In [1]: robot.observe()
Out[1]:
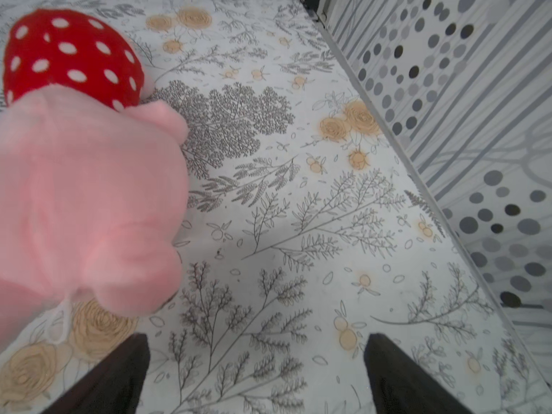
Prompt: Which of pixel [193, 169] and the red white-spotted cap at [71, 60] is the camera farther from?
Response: pixel [193, 169]

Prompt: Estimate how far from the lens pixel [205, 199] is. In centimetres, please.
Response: 18.7

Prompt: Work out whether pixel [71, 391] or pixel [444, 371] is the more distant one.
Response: pixel [444, 371]

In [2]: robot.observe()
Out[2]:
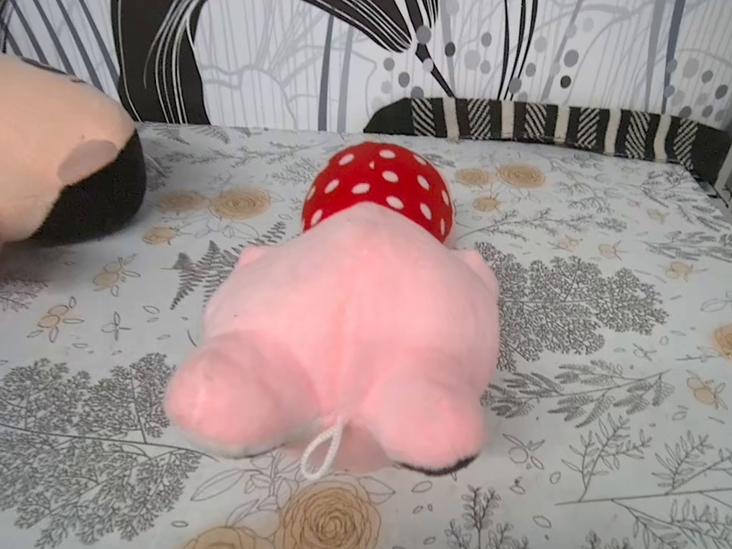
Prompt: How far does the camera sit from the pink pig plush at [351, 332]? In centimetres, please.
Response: 15.9

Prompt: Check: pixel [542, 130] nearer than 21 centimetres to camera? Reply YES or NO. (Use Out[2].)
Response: NO.

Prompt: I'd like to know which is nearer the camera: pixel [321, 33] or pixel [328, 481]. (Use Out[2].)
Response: pixel [328, 481]

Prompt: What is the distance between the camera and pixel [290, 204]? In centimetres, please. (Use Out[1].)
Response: 20.2

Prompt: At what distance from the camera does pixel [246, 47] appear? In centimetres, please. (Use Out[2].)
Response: 47.7

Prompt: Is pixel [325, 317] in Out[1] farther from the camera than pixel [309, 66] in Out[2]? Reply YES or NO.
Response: NO.

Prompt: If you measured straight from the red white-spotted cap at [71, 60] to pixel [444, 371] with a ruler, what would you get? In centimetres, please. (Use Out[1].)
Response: 29.7

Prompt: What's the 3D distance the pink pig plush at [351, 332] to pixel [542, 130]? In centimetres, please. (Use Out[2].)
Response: 36.2

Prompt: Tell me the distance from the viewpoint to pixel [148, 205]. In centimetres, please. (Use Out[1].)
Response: 10.5

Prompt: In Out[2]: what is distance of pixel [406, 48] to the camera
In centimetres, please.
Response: 45.2

